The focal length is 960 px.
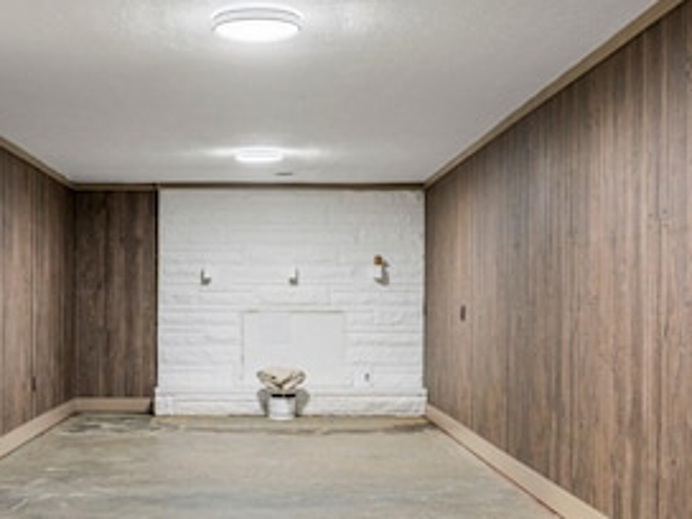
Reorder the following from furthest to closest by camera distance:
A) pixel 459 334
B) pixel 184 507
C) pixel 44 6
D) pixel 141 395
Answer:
pixel 141 395 > pixel 459 334 > pixel 184 507 > pixel 44 6

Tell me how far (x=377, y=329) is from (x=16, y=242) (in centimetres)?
389

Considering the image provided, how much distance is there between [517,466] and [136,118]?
3.24 meters

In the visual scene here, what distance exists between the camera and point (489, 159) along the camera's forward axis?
7.10 meters

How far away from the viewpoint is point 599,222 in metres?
4.74

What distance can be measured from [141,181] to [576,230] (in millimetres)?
5378

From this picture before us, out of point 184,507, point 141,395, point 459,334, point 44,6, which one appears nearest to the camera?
point 44,6

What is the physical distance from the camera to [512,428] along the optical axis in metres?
6.24

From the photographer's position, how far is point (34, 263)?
7.85 m

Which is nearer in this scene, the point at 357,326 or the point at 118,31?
the point at 118,31

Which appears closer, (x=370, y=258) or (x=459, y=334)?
(x=459, y=334)

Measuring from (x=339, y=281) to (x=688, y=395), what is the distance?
6222mm

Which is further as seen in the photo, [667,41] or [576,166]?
[576,166]

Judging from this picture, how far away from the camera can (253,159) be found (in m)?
7.79

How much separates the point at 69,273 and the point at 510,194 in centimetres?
485

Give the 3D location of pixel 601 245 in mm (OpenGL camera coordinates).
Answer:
(1193, 60, -4701)

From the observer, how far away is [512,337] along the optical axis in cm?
637

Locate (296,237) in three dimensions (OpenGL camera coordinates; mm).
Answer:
(-513, 212, -9732)

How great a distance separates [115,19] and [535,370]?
3.23m

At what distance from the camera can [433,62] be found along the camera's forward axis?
480cm

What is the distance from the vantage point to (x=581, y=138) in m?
5.03

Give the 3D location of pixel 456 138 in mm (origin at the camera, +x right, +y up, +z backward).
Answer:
(777, 859, -7087)

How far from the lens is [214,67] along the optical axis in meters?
4.80
